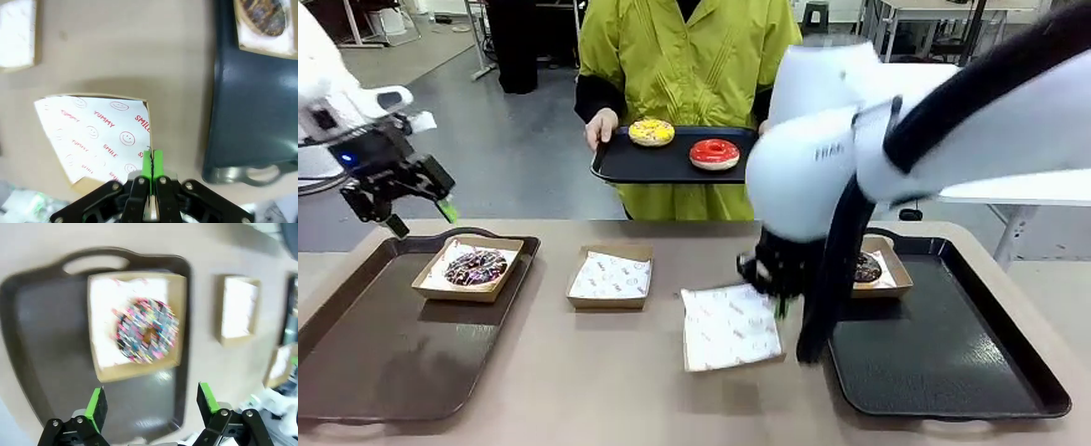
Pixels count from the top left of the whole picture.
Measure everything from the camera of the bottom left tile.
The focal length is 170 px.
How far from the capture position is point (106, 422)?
0.972 feet

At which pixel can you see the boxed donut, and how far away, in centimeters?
[146,331], 22.8 centimeters

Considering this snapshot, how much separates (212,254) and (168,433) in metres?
0.407

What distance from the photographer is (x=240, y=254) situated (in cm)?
31.0

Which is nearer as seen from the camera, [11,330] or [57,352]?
[11,330]

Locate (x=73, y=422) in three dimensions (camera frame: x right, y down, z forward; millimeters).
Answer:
(-47, 54, 89)

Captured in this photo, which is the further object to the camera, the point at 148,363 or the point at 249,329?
the point at 249,329

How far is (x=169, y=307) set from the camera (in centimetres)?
25.3

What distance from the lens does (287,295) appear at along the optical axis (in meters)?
0.464

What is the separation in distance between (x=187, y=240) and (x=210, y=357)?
25.1cm

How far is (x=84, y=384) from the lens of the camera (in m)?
0.257

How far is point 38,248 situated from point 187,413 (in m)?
0.463

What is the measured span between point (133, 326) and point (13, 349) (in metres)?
0.178

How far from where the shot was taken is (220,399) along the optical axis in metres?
0.445

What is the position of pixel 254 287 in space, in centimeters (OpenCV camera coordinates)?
(25.5, -11.9, 34.2)

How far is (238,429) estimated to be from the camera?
0.086 m

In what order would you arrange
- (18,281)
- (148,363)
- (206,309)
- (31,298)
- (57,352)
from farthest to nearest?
(206,309) → (148,363) → (57,352) → (31,298) → (18,281)

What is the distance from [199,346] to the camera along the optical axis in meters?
0.336
